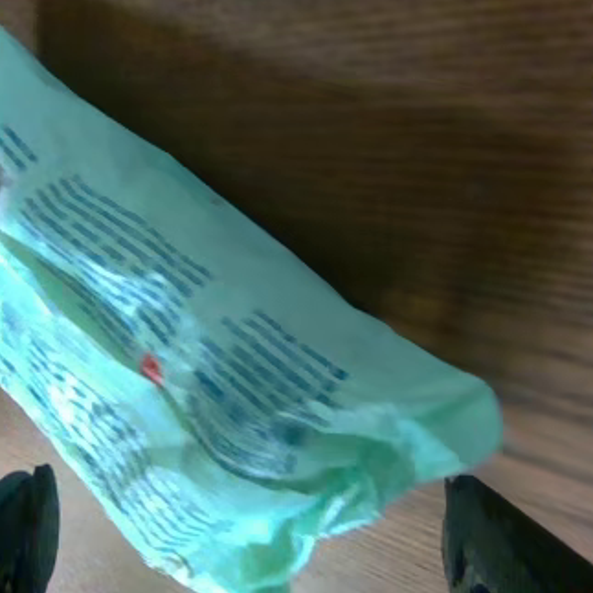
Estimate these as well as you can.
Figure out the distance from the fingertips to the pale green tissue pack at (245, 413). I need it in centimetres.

approx. 1.7 cm

